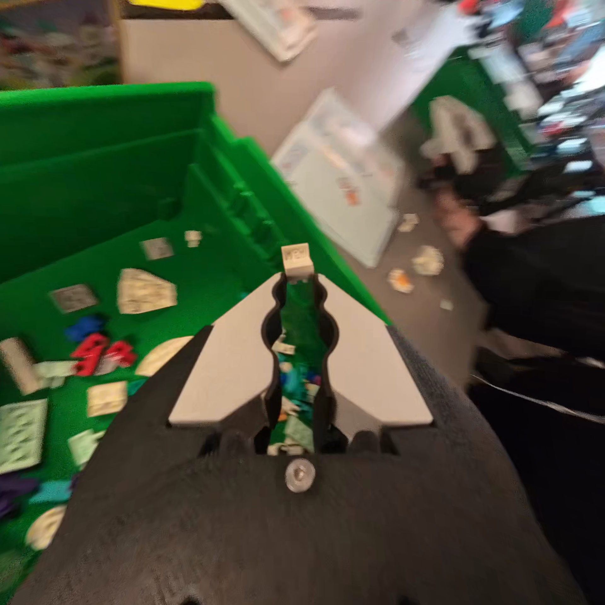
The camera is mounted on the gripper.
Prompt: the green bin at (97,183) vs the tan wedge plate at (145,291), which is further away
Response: tan wedge plate

